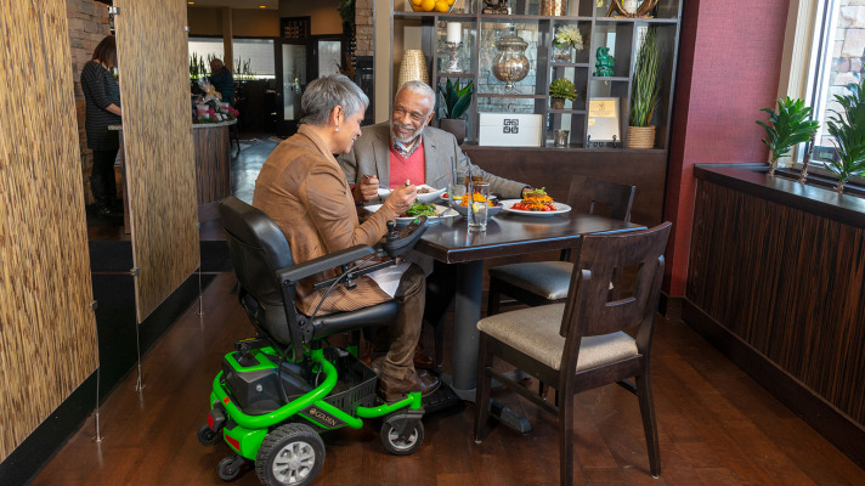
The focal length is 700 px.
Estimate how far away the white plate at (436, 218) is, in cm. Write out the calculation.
Opposite edges: (366, 214), (459, 214)
True span ~ 35.5 cm
Span in pixels = 459 - 366 = 93 px
Depth = focal length * true span / span in pixels = 700 * 35.5 / 93 = 267.2 cm
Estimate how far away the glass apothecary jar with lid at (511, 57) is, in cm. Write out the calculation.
Opposite edges: (511, 33), (511, 89)
True span ~ 33.6 cm
Span in pixels = 89 - 33 = 56 px
Depth = focal length * true span / span in pixels = 700 * 33.6 / 56 = 420.0 cm
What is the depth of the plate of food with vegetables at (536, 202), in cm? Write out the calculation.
Opposite edges: (500, 202), (569, 205)
True span ~ 27.8 cm
Span in pixels = sqrt((569 - 500)**2 + (205 - 202)**2) = 69 px
Depth = focal length * true span / span in pixels = 700 * 27.8 / 69 = 282.0 cm
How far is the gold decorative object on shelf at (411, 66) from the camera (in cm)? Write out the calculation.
Opposite edges: (420, 49), (399, 87)
True span ~ 25.1 cm
Span in pixels = sqrt((420 - 399)**2 + (87 - 49)**2) = 43 px
Depth = focal length * true span / span in pixels = 700 * 25.1 / 43 = 408.6 cm
